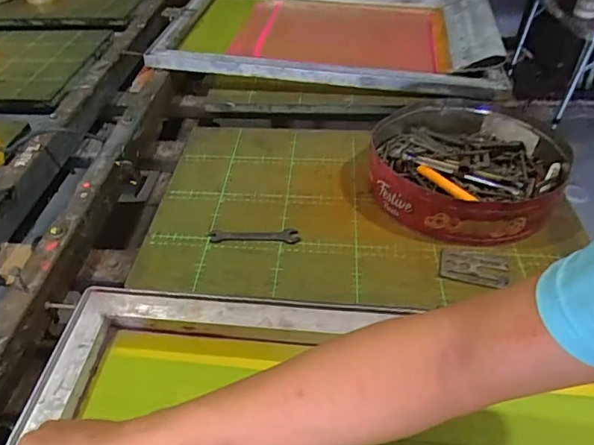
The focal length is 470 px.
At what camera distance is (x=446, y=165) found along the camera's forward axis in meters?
0.72

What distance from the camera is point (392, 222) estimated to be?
26.69 inches

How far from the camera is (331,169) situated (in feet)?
2.56

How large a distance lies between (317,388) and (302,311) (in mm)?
187

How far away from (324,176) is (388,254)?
18.9cm

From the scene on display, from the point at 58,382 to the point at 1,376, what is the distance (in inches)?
2.71

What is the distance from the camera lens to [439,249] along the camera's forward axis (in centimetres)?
63.9

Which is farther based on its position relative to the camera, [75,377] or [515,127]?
[515,127]

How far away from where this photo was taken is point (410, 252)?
0.64 m

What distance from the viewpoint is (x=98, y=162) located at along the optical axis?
719 mm

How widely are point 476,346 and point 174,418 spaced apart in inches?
8.87

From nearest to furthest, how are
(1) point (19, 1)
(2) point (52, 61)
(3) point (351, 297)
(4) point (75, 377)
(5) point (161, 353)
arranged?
1. (4) point (75, 377)
2. (5) point (161, 353)
3. (3) point (351, 297)
4. (2) point (52, 61)
5. (1) point (19, 1)

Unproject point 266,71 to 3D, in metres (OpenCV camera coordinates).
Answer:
(-0.060, -0.293, 0.925)

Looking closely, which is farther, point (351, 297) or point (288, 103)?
point (288, 103)

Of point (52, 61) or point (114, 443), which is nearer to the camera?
point (114, 443)

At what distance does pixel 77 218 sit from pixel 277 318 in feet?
1.04

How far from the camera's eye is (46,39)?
115.6 cm

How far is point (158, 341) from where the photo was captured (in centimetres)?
52.7

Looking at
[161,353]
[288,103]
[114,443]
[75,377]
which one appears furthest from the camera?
[288,103]

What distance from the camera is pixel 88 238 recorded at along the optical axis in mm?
630

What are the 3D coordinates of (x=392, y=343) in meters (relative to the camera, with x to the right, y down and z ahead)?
(0.069, 0.089, 0.352)

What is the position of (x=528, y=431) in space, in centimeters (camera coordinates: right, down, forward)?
(21.3, 19.4, 45.4)

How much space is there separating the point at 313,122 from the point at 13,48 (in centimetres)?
76.8
